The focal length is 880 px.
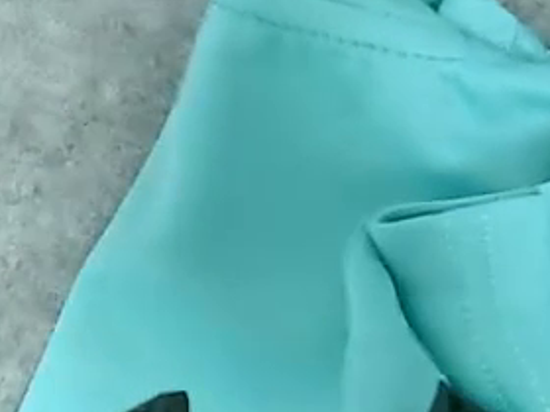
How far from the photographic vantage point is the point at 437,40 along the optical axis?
0.189 m

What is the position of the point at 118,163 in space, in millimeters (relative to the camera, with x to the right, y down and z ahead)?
(-40, -11, 228)

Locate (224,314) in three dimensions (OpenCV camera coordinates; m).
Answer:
(-0.012, 0.025, 0.203)

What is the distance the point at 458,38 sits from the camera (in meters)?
0.191

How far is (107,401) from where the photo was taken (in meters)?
0.212

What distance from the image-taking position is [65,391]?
8.50 inches

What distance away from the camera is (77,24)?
9.26 inches

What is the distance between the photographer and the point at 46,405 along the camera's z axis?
0.218m

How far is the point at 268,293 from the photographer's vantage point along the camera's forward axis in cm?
20.1

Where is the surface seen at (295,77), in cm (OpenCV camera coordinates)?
(0.4, -2.8, 19.3)

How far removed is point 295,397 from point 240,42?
0.261 ft

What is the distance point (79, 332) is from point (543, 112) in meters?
0.118

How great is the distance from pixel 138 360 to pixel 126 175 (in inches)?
1.90

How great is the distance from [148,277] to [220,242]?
0.068 ft

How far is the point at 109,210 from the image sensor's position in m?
0.227

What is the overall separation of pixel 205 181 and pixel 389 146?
0.042m

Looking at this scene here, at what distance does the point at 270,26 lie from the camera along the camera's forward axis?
0.630 ft
